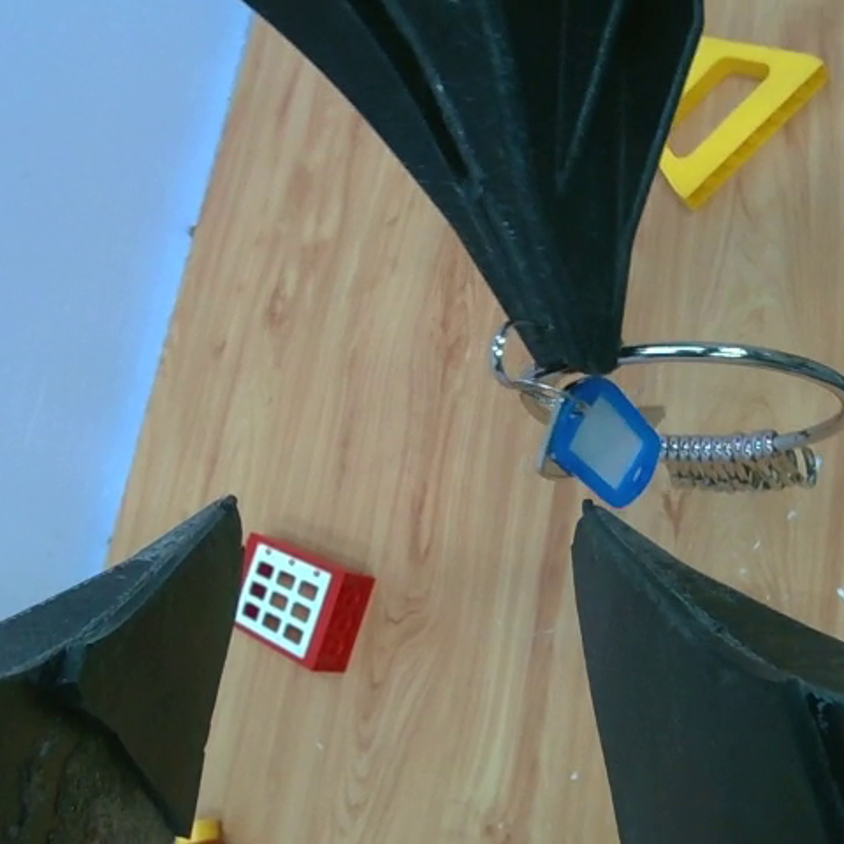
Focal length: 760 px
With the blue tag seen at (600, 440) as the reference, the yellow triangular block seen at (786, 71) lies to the right in the picture.
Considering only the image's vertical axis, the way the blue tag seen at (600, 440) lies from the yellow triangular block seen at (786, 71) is down.
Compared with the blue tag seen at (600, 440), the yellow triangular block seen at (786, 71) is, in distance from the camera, farther.
